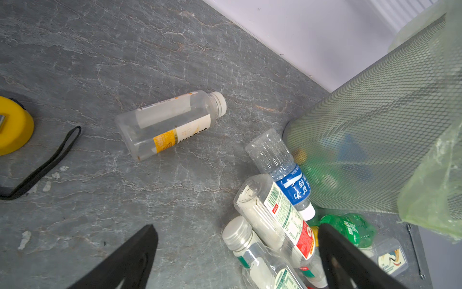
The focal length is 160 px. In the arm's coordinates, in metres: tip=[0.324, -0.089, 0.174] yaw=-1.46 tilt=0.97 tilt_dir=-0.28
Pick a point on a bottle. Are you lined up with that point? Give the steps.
Bottle: pixel (154, 127)
Spot straight below the gripper: (177, 223)
Offset right in the picture ~ -0.051 m
Offset up in the picture ~ 0.102 m
Picture right, in the arm's axes = (cos(yaw), sin(yaw)) = (cos(-1.46), sin(-1.46)) = (0.111, -0.994)
Picture up, in the arm's axes = (-sin(yaw), cos(yaw)) = (0.994, 0.111)
Move = offset right * picture right + offset up * picture up = -0.051 * (0.111, -0.994) + 0.102 * (0.994, 0.111) = (0.096, 0.062) m
Target = tip + move = (0.324, -0.089) + (0.096, 0.062) = (0.420, -0.027) m
Distance to move = sqrt(0.096**2 + 0.062**2) = 0.114 m
Lined up (within 0.02 m)? 0.114 >= 0.02, so no
